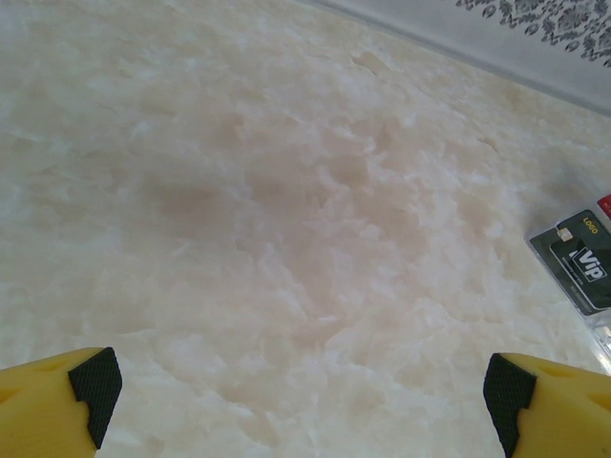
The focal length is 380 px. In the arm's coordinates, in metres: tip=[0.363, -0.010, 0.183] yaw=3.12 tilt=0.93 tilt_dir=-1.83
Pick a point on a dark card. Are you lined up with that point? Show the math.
Dark card: at (580, 262)
Where the gripper would land if lowered vertically: (219, 391)
Error right in the image ≈ 0.313 m
Error up in the image ≈ 0.113 m
Image right, in the arm's axes = (cos(yaw), sin(yaw)) = (cos(3.12), sin(3.12)) = (-1.000, 0.022)
Image up, in the arm's axes = (-sin(yaw), cos(yaw)) = (-0.022, -1.000)
Move = error right × image right + error up × image up = 0.313 × (-1.000, 0.022) + 0.113 × (-0.022, -1.000) = (-0.315, -0.106) m
Goal = tip + move = (0.363, -0.010) + (-0.315, -0.106) = (0.048, -0.116) m
Distance to move = √((-0.315)² + (-0.106)²) = 0.332 m
Lined up (within 0.02 m)? 0.332 ≥ 0.02, so no
